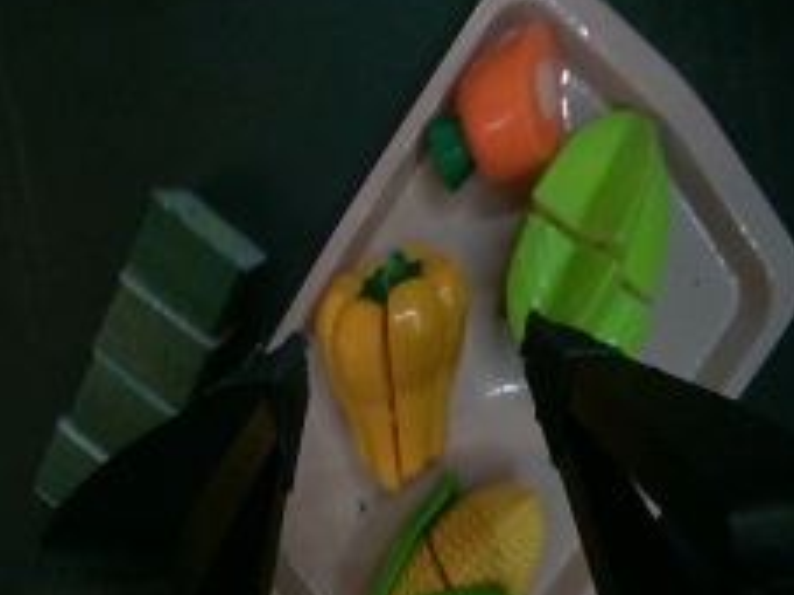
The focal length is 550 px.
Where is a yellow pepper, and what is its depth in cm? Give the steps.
Location: (390, 330)
Edge pixels: (336, 394), (459, 345)
Size in the image = sqrt((459 - 336)^2 + (394 - 345)^2) = 132 px
Physical size: about 4.3 cm
Depth = focal length * physical size / size in the image = 550 * 4.3 / 132 = 17.9 cm
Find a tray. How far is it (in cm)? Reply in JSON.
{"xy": [732, 288], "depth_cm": 21.4}
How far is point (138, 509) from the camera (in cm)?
7.6
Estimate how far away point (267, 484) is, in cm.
11.8
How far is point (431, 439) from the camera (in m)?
0.19
